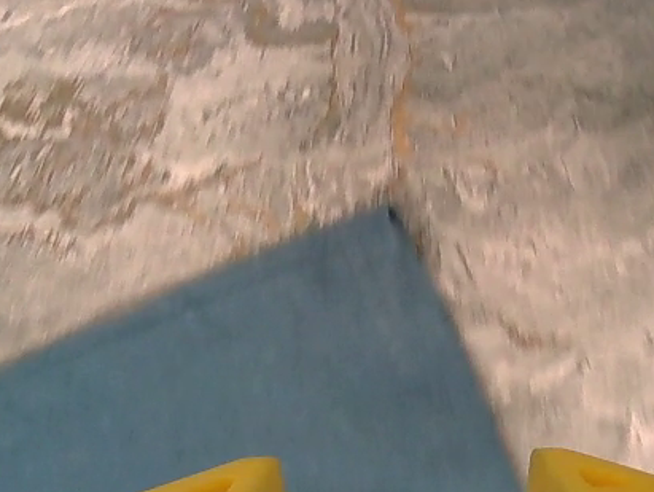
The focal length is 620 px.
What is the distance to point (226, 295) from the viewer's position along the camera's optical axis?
174 mm

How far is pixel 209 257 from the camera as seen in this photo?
0.574 ft

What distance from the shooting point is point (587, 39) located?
0.496 feet

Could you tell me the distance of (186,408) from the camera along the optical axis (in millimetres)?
178

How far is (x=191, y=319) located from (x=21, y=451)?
6.5 cm

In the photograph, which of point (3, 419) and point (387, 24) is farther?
point (3, 419)

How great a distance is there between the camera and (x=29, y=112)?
184 millimetres

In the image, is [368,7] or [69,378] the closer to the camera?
[368,7]

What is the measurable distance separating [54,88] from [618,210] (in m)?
0.157

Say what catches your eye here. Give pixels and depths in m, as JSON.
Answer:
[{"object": "shirt", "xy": [287, 376], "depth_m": 0.171}]

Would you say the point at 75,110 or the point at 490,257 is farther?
the point at 75,110

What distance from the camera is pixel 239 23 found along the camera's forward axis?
171mm

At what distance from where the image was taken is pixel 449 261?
16.1cm

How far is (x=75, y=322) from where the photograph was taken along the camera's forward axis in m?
0.184

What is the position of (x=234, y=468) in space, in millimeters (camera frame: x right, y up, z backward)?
(-13, -31, -88)

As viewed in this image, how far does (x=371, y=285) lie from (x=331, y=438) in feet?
0.142

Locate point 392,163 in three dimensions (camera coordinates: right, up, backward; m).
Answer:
(0.017, 0.022, -0.163)

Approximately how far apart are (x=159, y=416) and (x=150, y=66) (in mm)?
97
